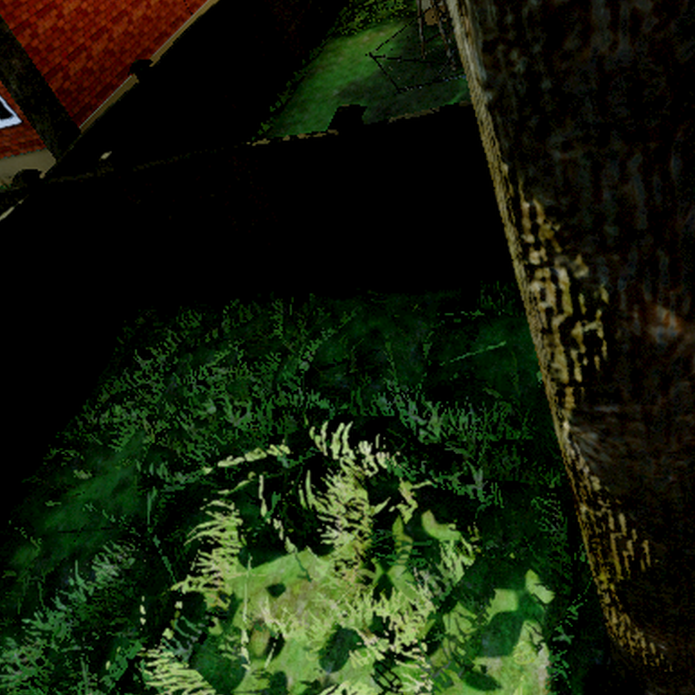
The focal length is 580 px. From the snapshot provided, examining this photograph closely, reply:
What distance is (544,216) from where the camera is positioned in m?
1.37

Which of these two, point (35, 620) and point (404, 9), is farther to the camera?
point (404, 9)

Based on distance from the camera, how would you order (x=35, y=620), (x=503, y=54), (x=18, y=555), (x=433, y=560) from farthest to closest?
1. (x=18, y=555)
2. (x=35, y=620)
3. (x=433, y=560)
4. (x=503, y=54)

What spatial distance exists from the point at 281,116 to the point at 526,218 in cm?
1221

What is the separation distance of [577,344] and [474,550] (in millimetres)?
3513

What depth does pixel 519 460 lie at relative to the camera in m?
5.40

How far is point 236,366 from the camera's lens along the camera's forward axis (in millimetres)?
7713

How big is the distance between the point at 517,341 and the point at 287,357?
2946 mm

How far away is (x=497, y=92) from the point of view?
3.96ft

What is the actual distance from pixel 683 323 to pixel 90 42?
16964mm

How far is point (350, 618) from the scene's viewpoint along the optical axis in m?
5.03

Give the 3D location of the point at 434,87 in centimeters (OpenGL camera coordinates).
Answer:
(173, 503, -1084)

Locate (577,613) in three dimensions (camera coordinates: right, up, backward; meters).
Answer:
(1.75, -2.00, -4.27)

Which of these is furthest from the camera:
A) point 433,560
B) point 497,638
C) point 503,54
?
point 433,560

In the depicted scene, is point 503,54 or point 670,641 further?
point 670,641

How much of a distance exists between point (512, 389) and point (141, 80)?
7822mm

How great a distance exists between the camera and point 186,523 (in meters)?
6.48

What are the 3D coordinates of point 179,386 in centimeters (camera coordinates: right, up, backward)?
(-219, -51, -798)

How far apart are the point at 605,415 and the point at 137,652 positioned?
18.0ft

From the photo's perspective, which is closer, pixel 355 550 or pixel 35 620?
pixel 355 550

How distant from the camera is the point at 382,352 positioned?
22.8 ft

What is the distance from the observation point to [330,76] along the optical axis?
512 inches

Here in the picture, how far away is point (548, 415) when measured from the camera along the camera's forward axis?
5.61 m
